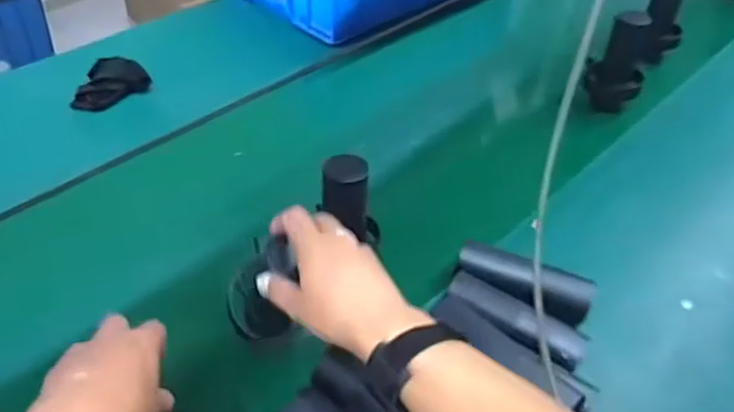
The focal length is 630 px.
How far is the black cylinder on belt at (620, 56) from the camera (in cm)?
107.3
